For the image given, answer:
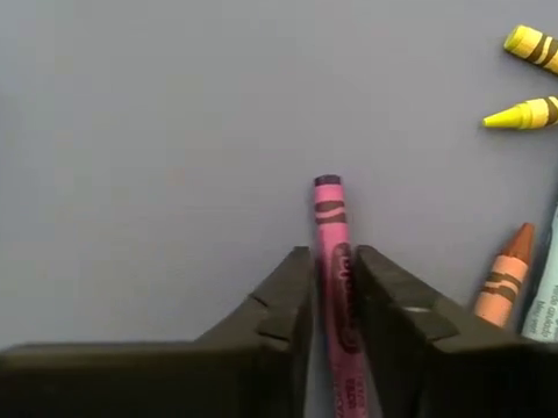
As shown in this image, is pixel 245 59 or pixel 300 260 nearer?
pixel 300 260

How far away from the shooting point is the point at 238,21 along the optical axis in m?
0.122

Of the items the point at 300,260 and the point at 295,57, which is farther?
the point at 295,57

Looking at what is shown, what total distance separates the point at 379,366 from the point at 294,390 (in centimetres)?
2.4

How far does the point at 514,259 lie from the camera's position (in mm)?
97

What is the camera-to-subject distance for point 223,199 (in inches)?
4.30

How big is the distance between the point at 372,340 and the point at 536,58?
0.102 m

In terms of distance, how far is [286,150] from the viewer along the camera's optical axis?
11.2cm

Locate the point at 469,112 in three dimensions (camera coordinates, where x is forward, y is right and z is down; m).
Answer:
(0.114, 0.059, -0.030)

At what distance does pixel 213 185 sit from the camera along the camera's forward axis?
0.110 meters

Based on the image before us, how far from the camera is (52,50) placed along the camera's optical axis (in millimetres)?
121

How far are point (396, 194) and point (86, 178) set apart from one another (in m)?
0.090

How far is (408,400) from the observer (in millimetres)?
69

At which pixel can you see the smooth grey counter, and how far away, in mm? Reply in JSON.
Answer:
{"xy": [111, 139], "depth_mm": 114}

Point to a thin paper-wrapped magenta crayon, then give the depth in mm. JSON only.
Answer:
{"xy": [333, 250], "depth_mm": 99}

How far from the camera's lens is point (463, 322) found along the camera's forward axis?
0.063 m

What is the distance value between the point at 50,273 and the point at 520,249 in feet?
0.419

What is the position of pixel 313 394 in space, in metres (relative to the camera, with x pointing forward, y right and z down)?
(0.097, 0.009, 0.048)
